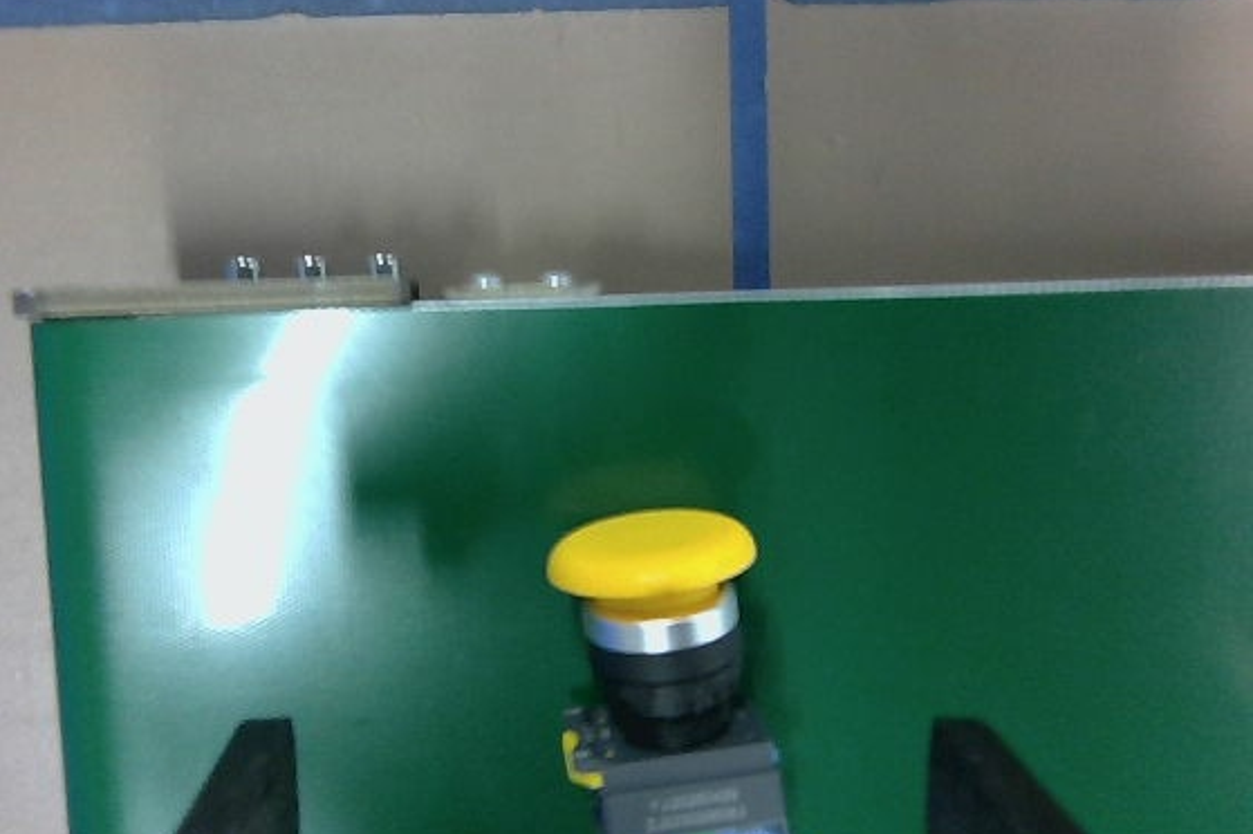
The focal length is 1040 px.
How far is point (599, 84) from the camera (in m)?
0.276
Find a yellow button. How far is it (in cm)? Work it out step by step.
Location: (657, 563)
Edge pixels: (548, 563), (752, 563)
Size in the image = 752 − 548 = 204 px
Actual size ≈ 4.2 cm
Depth = focal length × actual size / size in the image = 1040 × 4.2 / 204 = 21.4 cm
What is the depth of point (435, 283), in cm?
27.9
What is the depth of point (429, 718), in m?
0.218
